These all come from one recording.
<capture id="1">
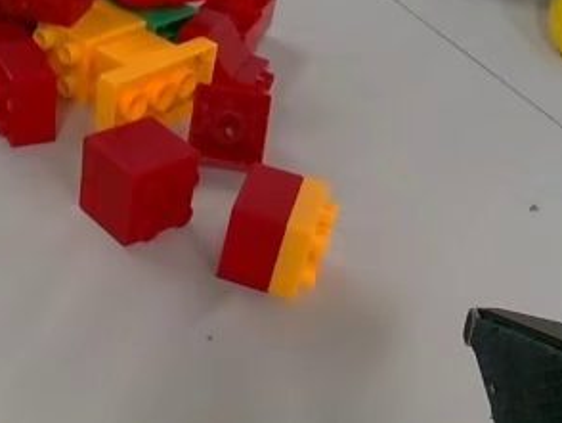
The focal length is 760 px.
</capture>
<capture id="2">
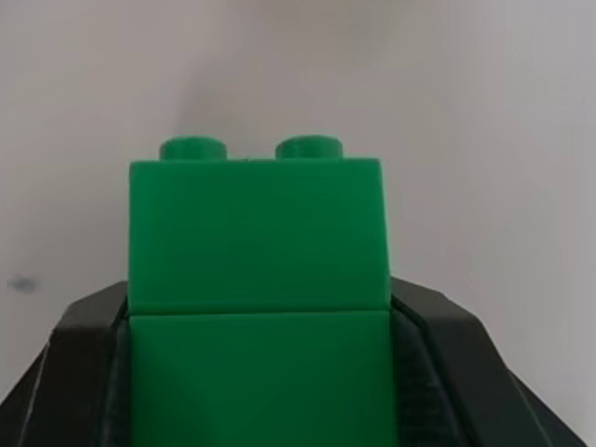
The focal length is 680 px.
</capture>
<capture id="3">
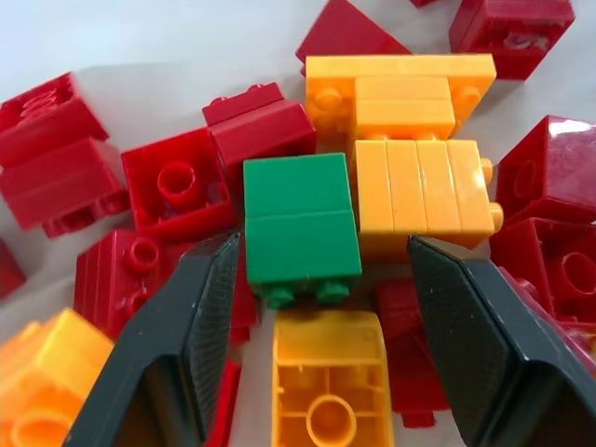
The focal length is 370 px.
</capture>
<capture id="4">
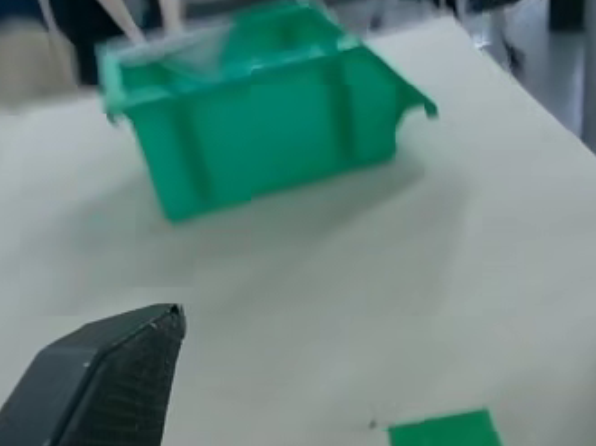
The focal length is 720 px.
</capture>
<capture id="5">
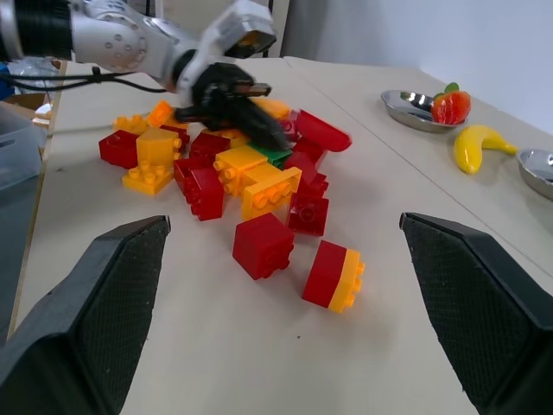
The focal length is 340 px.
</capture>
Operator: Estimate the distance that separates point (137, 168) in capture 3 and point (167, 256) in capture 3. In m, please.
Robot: It's about 0.030 m.
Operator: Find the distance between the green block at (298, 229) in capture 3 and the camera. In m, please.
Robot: I'd estimate 0.100 m.
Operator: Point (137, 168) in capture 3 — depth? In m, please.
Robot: 0.118 m.
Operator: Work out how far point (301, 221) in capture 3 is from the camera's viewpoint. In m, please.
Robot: 0.101 m from the camera.
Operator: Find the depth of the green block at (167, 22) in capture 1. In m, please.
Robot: Maybe 0.351 m.
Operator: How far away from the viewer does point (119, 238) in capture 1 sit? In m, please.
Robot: Maybe 0.270 m.
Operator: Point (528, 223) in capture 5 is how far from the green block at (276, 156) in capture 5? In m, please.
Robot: Just about 0.287 m.
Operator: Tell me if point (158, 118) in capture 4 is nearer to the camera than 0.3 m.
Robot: No.
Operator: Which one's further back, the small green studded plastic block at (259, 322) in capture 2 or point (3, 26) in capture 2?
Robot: Point (3, 26) in capture 2 is the more distant one.
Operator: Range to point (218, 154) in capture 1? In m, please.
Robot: About 0.312 m.
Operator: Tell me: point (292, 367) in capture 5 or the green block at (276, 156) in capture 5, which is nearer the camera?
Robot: Pretty sure it's point (292, 367) in capture 5.
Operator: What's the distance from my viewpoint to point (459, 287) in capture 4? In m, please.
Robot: Roughly 0.338 m from the viewpoint.
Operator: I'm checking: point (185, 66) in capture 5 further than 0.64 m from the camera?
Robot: No.
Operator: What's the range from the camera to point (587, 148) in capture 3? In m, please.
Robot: Approximately 0.108 m.
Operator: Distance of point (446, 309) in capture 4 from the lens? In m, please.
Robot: It's 0.325 m away.
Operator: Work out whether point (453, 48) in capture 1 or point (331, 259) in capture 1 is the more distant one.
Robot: That would be point (453, 48) in capture 1.
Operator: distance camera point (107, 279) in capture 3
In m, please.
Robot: It's 0.106 m away.
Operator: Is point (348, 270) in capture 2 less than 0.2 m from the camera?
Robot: Yes.
